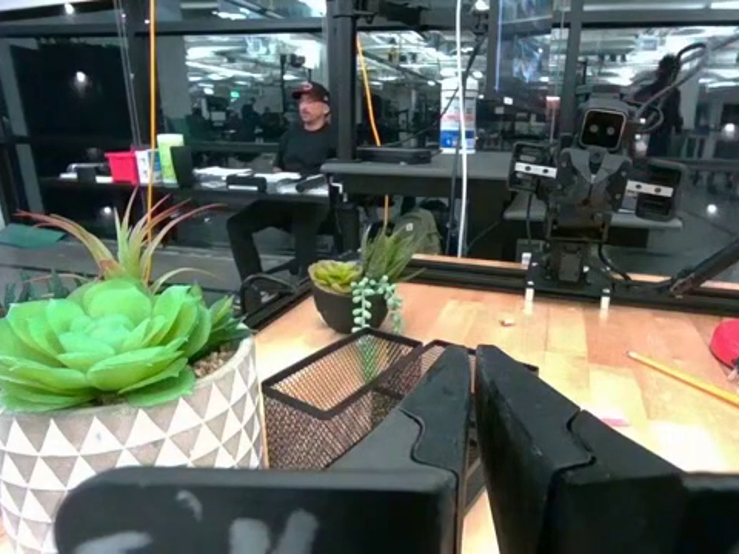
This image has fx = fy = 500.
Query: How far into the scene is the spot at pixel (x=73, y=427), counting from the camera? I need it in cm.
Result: 22.3
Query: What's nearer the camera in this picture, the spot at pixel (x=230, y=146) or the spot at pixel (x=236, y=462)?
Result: spot at pixel (x=236, y=462)
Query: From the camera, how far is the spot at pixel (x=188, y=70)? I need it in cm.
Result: 378.4
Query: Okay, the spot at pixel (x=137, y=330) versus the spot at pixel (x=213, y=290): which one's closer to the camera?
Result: spot at pixel (x=137, y=330)
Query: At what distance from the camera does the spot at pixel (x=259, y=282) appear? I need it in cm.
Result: 70.1
